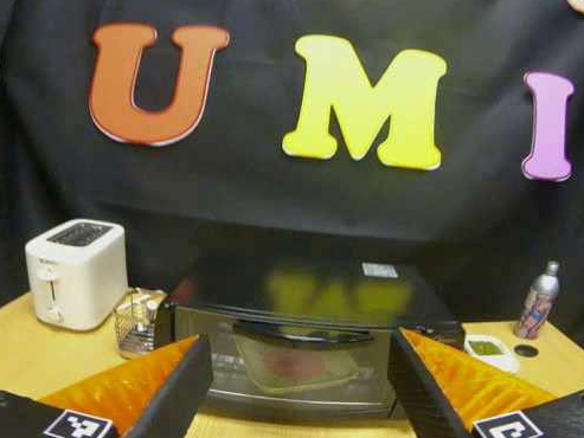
Question: Estimate, in the real 3D scene, the distance from the point at (153, 135) to the point at (239, 419).
a. 24.3 inches
b. 13.7 inches
Answer: a

Question: Estimate, in the real 3D scene, the distance from the point at (90, 323) to the point at (199, 272).
a. 9.7 inches
b. 20.5 inches
c. 6.7 inches
d. 14.1 inches
Answer: a

Question: Estimate, in the real 3D scene, the distance from the point at (332, 253) to the point at (209, 36).
a. 23.3 inches
b. 33.5 inches
c. 16.1 inches
d. 48.4 inches
Answer: a

Question: closest to cam between the point at (332, 253) and the point at (199, 272)?
a. the point at (199, 272)
b. the point at (332, 253)
Answer: a

Question: From the camera's point of view, how much farther is the point at (90, 323) than the point at (239, 419)?
a. 4.3 inches
b. 2.1 inches
c. 1.0 inches
Answer: a

